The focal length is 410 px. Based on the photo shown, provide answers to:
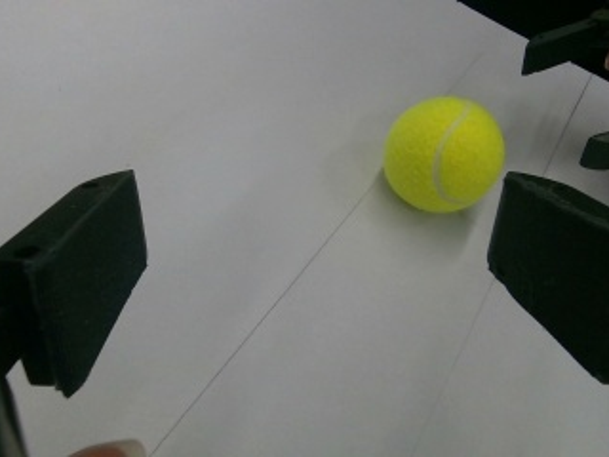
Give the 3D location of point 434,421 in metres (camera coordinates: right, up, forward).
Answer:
(0.063, -0.093, 0.200)

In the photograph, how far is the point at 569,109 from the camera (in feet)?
1.207

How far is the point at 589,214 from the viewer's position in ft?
0.245

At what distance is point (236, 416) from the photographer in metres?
0.180

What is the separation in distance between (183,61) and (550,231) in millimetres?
272

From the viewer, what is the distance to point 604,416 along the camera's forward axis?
0.222 m

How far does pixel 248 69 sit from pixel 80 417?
24.1 centimetres

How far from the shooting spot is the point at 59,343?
2.64 inches

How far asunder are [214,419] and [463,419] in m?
0.120

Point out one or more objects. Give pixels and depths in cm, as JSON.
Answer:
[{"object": "ball", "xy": [444, 155], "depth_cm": 21.7}]

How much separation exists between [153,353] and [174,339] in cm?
1.1

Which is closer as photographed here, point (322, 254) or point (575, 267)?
point (575, 267)

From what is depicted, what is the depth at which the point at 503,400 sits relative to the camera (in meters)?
0.214

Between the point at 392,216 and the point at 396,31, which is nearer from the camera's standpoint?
the point at 392,216

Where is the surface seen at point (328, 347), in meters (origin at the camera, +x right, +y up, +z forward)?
(0.012, -0.059, 0.207)

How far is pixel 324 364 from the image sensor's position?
0.202 metres

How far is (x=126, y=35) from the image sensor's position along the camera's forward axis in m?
0.289

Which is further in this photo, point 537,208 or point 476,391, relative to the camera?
point 476,391
